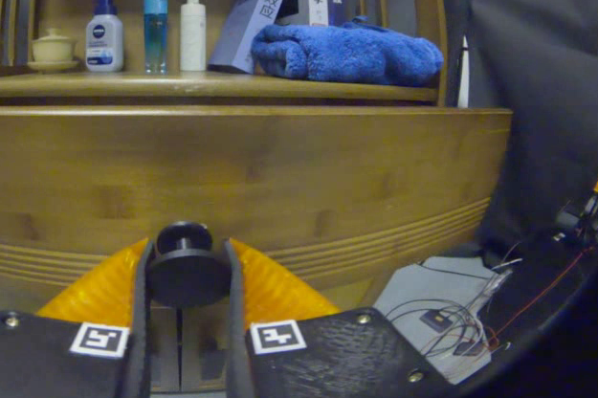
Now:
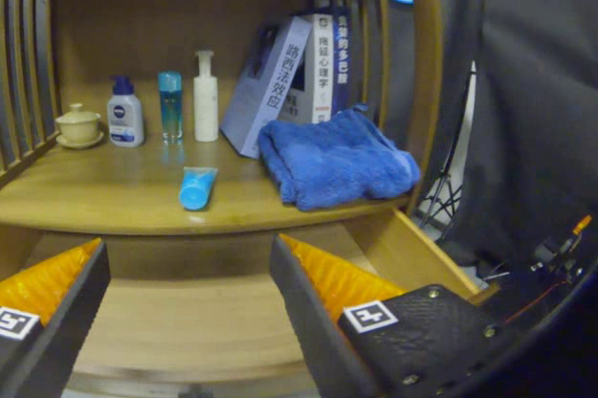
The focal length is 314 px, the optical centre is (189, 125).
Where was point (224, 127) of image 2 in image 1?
[212, 59]
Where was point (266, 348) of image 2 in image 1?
hidden
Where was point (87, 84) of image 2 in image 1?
[68, 16]
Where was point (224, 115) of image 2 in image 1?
[212, 48]
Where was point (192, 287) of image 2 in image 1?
hidden
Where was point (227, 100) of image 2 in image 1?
[215, 35]
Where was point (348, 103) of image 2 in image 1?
[346, 19]
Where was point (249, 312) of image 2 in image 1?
hidden
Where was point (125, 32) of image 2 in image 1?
out of view
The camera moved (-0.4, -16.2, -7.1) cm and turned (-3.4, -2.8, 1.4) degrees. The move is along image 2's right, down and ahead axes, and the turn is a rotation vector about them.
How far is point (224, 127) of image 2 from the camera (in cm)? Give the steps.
Match in image 1: (212, 59)
Lens distortion: too large to triangulate
Depth by eye ≈ 59.0 cm
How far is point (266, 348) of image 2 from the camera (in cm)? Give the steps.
Match in image 1: hidden, so can't triangulate
Depth by eye ≈ 23.1 cm
